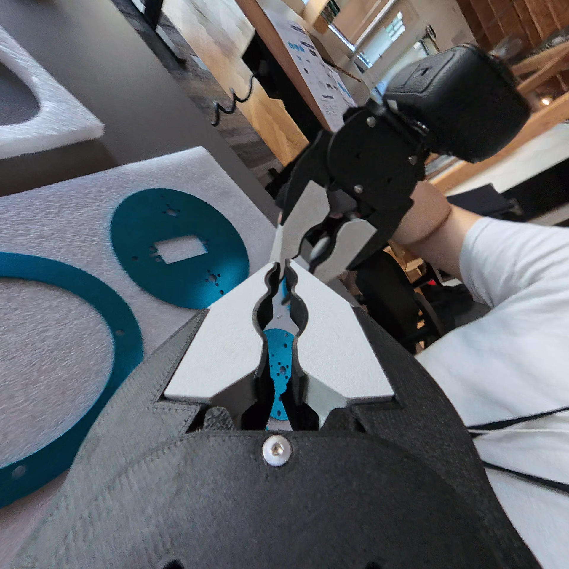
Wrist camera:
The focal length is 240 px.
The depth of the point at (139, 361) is 0.151 meters.
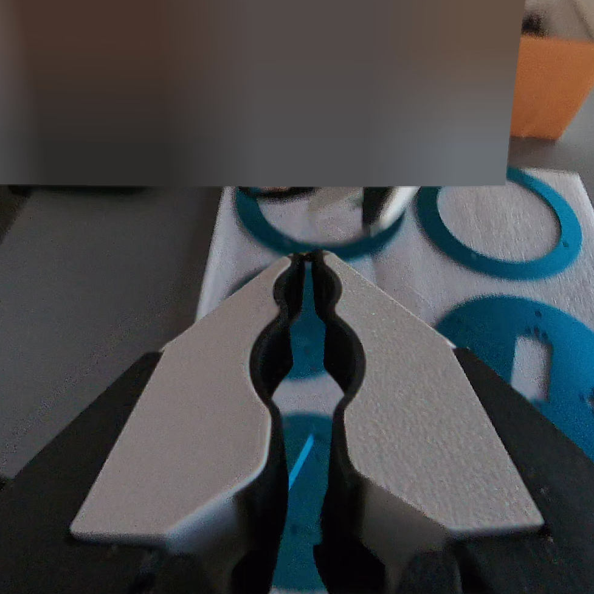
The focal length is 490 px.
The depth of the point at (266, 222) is 0.333 meters.
